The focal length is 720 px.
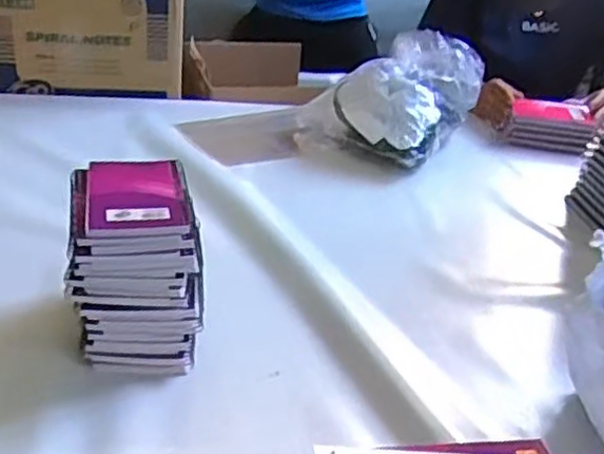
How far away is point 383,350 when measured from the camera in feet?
2.194

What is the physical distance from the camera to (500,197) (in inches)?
42.20

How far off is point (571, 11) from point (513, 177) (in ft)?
1.889

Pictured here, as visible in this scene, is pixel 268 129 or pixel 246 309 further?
pixel 268 129

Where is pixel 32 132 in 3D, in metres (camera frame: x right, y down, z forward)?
(-0.408, -0.143, 1.080)

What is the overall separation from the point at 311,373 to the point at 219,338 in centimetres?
9.4

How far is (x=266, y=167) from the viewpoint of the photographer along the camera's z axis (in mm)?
1070

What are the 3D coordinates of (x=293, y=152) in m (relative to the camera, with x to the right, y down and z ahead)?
(-0.014, -0.126, 1.226)

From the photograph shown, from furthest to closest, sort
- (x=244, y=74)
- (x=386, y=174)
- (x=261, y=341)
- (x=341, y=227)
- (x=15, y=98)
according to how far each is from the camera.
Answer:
(x=244, y=74), (x=15, y=98), (x=386, y=174), (x=341, y=227), (x=261, y=341)

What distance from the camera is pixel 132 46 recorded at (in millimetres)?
1233

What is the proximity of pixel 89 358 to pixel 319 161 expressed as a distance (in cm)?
58.1

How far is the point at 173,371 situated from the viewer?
0.635 m

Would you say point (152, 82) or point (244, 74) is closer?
point (152, 82)

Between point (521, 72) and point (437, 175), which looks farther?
point (521, 72)

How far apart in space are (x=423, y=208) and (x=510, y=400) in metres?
0.401

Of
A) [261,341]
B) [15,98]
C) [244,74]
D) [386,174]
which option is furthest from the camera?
[244,74]

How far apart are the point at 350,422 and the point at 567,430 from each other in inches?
7.06

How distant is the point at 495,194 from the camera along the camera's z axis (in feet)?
3.561

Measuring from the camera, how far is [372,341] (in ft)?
2.229

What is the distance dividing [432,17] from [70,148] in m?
0.981

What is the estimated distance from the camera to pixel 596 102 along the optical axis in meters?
1.291

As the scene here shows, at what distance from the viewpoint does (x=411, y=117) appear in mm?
1094

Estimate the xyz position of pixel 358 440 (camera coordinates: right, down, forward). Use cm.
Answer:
(4.5, 16.8, 57.4)
